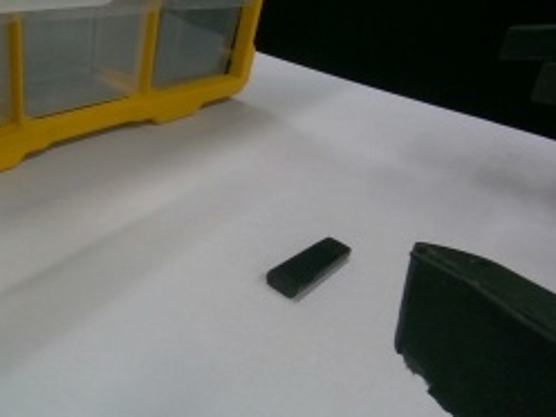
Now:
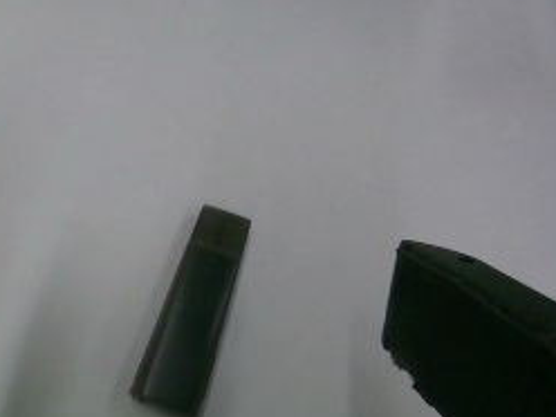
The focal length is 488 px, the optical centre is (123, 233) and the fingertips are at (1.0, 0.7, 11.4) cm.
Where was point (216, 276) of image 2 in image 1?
[324, 256]
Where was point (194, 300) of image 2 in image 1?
[309, 259]
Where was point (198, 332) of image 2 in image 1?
[307, 268]
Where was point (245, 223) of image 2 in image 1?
[348, 248]
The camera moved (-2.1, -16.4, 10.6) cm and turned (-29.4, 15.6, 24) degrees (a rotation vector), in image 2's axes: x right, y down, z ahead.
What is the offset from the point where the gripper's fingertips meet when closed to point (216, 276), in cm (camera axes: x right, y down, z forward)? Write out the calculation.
Match in image 1: (324, 256)
Lens distortion: small
With the camera's turn undone = (324, 256) rotated by (29.4, -15.6, -24) degrees = (136, -65)
Parallax in y = -65 - 276 = -341 px
Pixels from centre = -65 - 233 = -298 px
Depth = (focal length * move down - pixels from centre * move ahead) / parallax = (488 * (-16.4) - (-298) * 10.6) / (-341) = (-8003.2 - (-3158.8)) / (-341) = -4844.4 / (-341) = 14.2 cm
Right of the camera = (x - centre x) * depth / focal length = (216 - 123) * 14.2 / 488 = 2.7 cm
Down from the camera = (y - centre y) * depth / focal length = (276 - 233) * 14.2 / 488 = 1.3 cm
Offset = (right, down, depth) - fingertips = (2.7, 1.3, 14.2) - (1.0, 0.7, 11.4) = (1.7, 0.6, 2.8) cm
If I closed now, would that point be between the fingertips? no
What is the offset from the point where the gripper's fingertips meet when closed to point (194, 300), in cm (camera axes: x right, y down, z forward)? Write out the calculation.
Match in image 1: (309, 259)
Lens distortion: small
With the camera's turn undone = (309, 259) rotated by (29.4, -15.6, -24) degrees = (123, -56)
Parallax in y = -56 - 300 = -356 px
Pixels from centre = -56 - 233 = -289 px
Depth = (focal length * move down - pixels from centre * move ahead) / parallax = (488 * (-16.4) - (-289) * 10.6) / (-356) = (-8003.2 - (-3063.4)) / (-356) = -4939.8 / (-356) = 13.9 cm
Right of the camera = (x - centre x) * depth / focal length = (194 - 123) * 13.9 / 488 = 2.0 cm
Down from the camera = (y - centre y) * depth / focal length = (300 - 233) * 13.9 / 488 = 1.9 cm
Offset = (right, down, depth) - fingertips = (2.0, 1.9, 13.9) - (1.0, 0.7, 11.4) = (1.0, 1.2, 2.5) cm
If I closed now, would that point be between the fingertips? no
